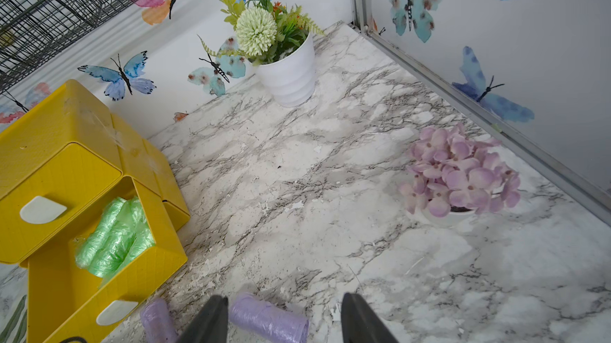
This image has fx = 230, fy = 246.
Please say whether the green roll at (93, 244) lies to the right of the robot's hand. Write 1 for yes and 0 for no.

0

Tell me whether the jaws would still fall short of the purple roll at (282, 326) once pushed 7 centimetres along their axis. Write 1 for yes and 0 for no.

1

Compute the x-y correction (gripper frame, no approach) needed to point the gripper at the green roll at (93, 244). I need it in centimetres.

left by 26.9 and down by 14.5

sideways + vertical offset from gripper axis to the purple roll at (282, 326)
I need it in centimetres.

right by 0.3 and down by 18.4

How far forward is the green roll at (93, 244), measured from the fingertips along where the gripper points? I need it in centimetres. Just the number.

19.8

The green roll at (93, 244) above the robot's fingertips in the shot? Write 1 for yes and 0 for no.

1

